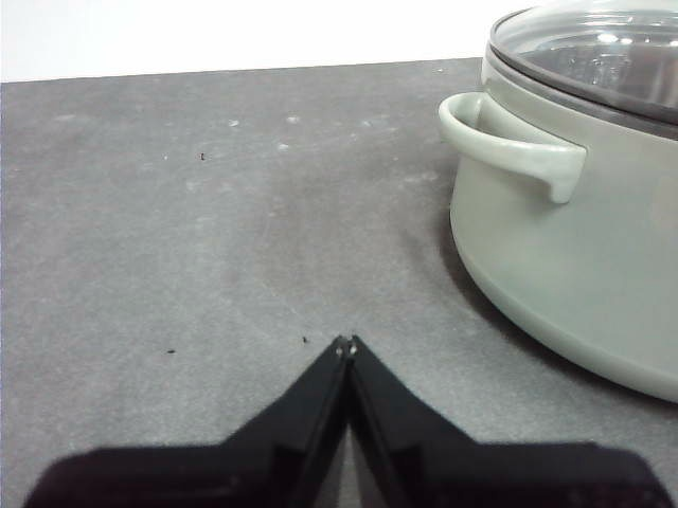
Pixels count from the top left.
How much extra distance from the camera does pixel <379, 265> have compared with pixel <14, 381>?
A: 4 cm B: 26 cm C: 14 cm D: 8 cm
D
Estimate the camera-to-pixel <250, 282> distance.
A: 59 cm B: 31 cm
B
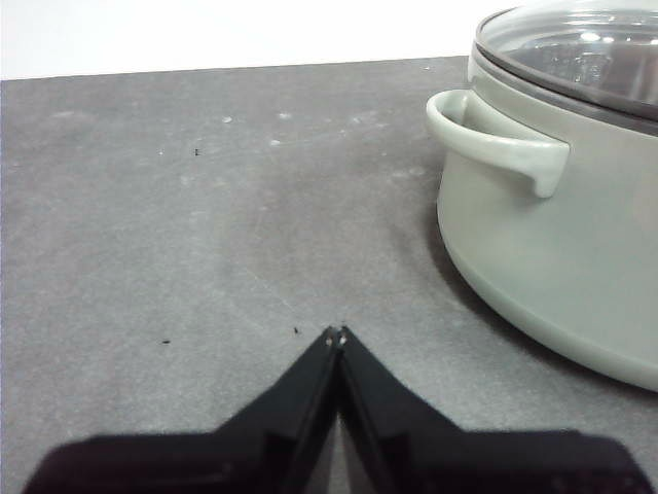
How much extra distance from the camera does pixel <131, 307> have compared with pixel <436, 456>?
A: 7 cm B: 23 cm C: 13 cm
B
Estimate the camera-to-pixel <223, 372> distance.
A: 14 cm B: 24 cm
B
